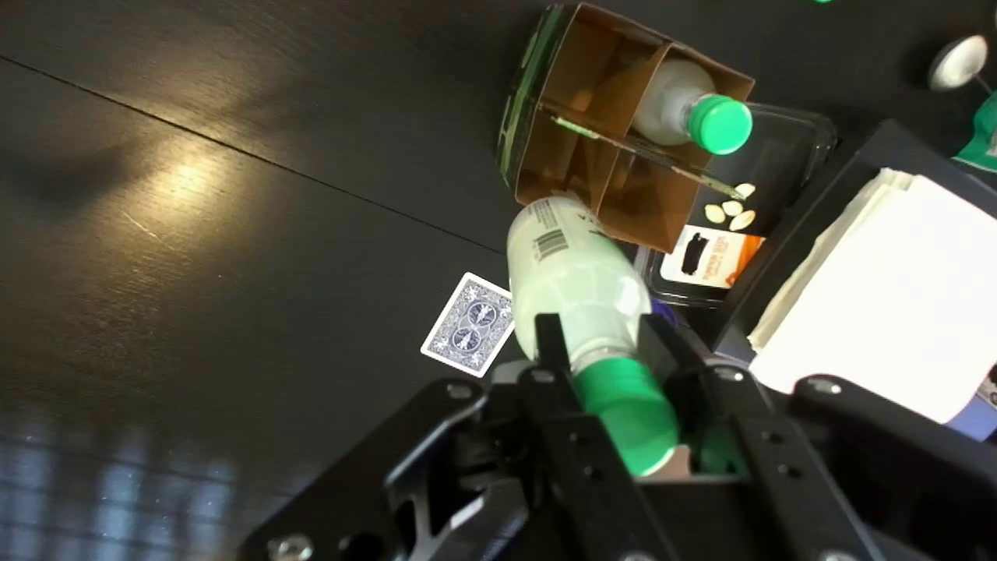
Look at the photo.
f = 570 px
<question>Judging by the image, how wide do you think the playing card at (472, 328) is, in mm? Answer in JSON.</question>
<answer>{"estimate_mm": 63}</answer>
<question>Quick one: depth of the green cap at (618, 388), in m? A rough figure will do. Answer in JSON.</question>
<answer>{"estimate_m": 0.13}</answer>
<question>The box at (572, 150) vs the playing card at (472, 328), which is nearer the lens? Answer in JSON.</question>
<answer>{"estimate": "box"}</answer>
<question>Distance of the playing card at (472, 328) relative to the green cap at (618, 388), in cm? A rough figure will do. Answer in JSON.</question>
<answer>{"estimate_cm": 37}</answer>
